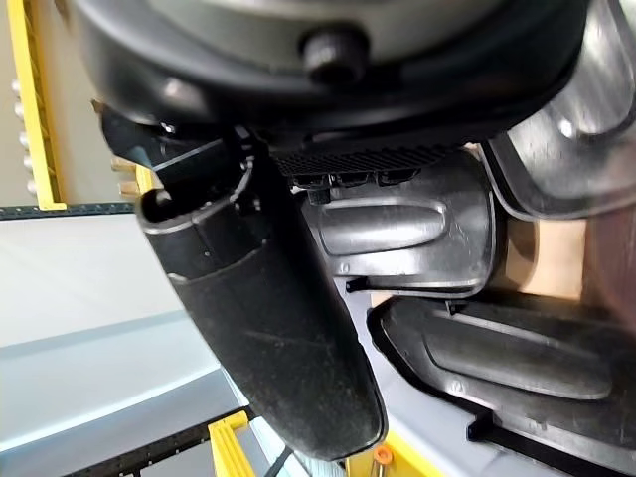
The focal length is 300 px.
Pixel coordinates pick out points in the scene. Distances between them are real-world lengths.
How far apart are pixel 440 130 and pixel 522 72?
1.6 cm

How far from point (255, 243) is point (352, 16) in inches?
1.66

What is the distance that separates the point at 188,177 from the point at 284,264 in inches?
1.06

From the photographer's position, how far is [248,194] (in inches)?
2.40

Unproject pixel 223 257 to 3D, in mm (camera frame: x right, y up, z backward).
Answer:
(-19, -2, -63)

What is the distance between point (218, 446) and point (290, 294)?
0.80m

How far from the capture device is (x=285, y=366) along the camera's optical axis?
76mm

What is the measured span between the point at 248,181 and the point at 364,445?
0.283 feet

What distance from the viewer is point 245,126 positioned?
59 mm

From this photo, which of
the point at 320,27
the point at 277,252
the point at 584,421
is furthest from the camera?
the point at 584,421

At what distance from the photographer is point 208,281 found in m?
0.07

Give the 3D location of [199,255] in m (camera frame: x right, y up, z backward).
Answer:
(-0.024, -0.002, -0.062)

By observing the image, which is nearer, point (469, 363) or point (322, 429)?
point (322, 429)

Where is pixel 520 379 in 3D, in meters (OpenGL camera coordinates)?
(0.207, -0.135, -0.303)

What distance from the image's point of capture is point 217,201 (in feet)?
0.20

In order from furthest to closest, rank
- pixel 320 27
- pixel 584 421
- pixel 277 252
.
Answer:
pixel 584 421, pixel 277 252, pixel 320 27

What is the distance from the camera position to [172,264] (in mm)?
63

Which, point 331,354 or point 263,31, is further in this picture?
point 331,354

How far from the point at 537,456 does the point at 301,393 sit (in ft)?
1.13

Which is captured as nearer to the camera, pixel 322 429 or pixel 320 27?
pixel 320 27

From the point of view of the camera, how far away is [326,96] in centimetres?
5.2

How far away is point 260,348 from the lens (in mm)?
73

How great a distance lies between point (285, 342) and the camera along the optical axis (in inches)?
2.88
